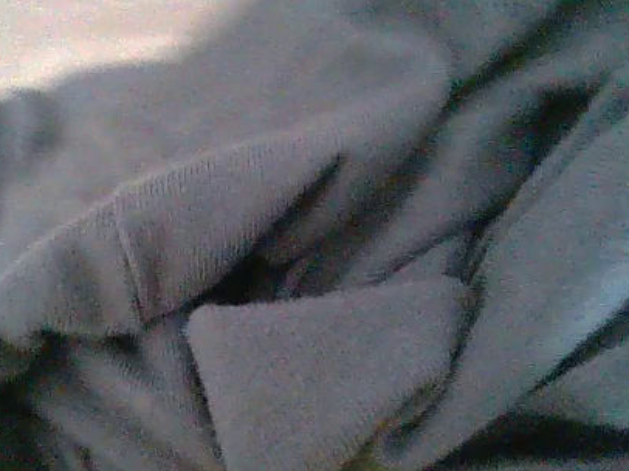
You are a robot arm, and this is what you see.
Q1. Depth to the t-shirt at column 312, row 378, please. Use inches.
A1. 3.0 inches

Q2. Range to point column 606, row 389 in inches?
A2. 2.7 inches

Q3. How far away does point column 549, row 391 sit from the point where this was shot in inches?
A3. 2.8 inches

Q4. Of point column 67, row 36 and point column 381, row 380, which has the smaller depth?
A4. point column 381, row 380

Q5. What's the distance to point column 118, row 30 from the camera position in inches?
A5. 6.6 inches

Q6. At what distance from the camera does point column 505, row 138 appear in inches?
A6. 3.7 inches

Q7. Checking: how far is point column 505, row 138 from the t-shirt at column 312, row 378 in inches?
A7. 1.8 inches

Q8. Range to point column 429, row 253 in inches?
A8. 3.5 inches

